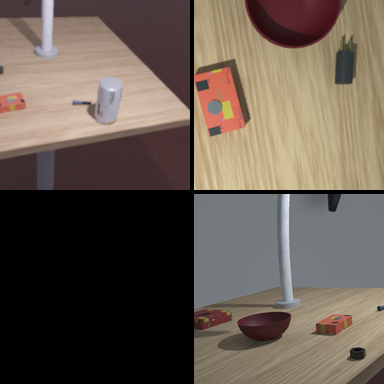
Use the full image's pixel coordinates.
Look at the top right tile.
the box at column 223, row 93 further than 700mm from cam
No.
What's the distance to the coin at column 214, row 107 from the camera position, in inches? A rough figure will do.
Roughly 16in from the viewpoint.
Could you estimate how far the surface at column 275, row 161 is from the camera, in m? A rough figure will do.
About 0.45m.
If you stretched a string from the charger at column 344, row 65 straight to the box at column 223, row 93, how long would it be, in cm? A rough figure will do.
It's about 18cm.
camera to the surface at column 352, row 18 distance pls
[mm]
489mm.
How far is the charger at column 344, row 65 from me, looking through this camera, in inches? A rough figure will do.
Maybe 18in.
